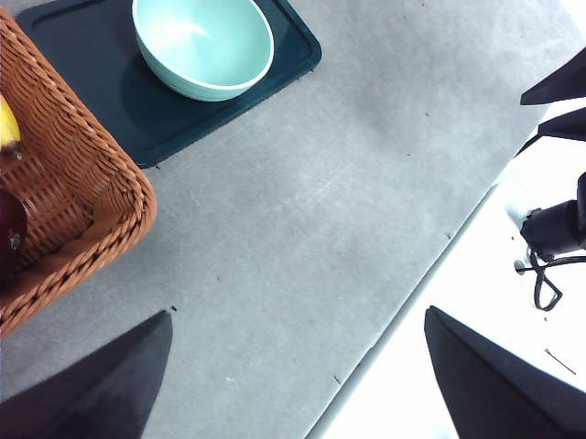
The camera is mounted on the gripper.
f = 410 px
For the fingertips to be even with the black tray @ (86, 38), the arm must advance 29cm.
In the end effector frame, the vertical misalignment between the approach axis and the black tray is 9cm up.
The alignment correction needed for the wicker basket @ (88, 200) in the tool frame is 16cm left and 3cm down.
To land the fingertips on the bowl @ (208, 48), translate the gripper 9cm left, 9cm up and 35cm forward.
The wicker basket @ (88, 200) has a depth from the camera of 32cm.
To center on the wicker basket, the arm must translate left.
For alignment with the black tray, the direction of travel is left.
